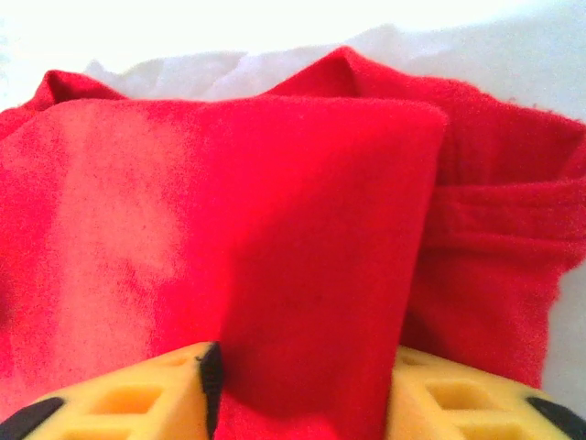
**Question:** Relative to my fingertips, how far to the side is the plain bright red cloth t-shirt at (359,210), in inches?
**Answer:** 0.5 in right or so.

